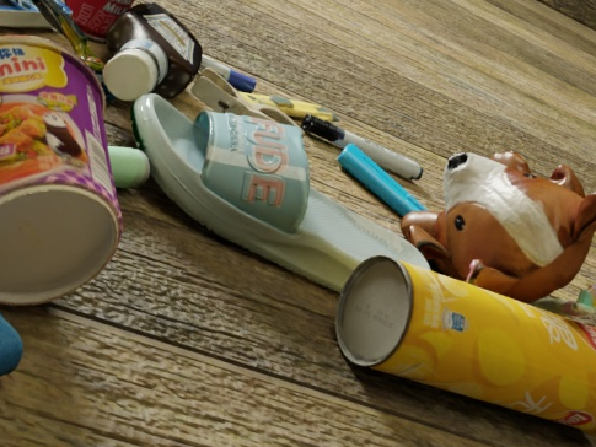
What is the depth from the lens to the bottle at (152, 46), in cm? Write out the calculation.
Opposite edges: (104, 64), (201, 64)
Real span across the view ≈ 7.7 cm
Span in the image = 201 - 104 = 97 px
Focal length ≈ 1130 px
Depth = focal length · real span / span in the image = 1130 · 7.7 / 97 = 89.7 cm
